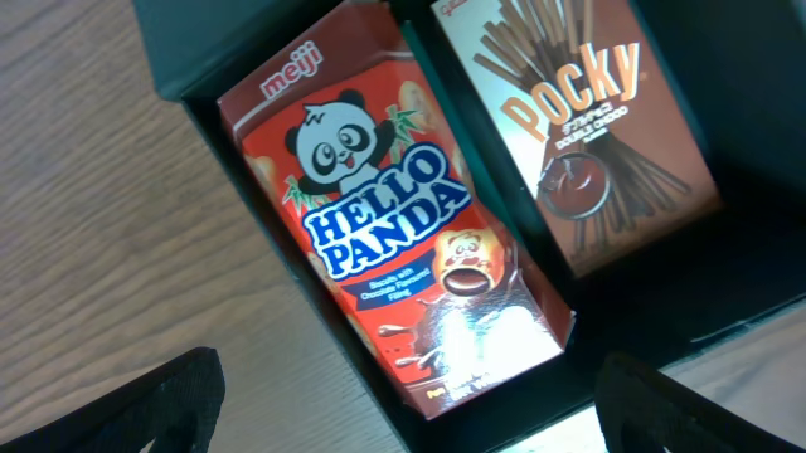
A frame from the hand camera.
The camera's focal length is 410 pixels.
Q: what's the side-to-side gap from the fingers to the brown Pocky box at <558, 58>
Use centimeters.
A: 6.9 cm right, more or less.
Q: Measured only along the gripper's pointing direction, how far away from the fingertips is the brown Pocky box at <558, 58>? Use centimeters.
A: Still 12.8 cm.
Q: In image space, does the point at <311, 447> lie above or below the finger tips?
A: The point at <311, 447> appears below the finger tips in the image.
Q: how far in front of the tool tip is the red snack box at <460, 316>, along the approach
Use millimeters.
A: Close to 45 mm.
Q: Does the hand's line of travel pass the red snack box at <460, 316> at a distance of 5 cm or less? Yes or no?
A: Yes
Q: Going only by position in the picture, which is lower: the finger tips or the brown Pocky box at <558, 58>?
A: In the picture, the finger tips appear lower than the brown Pocky box at <558, 58>.
